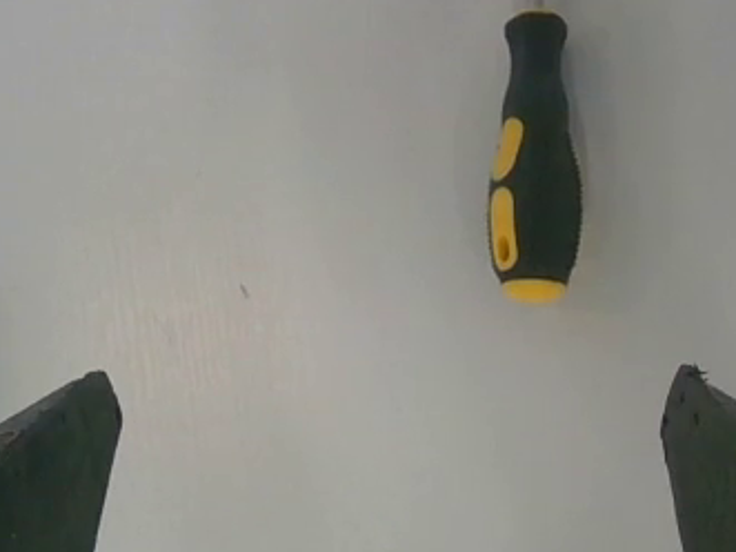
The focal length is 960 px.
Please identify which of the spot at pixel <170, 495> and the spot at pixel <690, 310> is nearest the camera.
The spot at pixel <690, 310>

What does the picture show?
A screwdriver with a black and yellow handle lies on a pale surface, with two dark gripper fingers at the lower corners.

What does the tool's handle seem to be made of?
It seems to be made of plastic and rubber.

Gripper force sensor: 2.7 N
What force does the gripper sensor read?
The gripper force sensor reads 2.7 N.

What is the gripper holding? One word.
Nothing

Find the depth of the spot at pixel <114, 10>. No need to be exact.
0.36 m

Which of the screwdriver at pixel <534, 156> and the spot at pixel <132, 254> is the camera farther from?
The spot at pixel <132, 254>

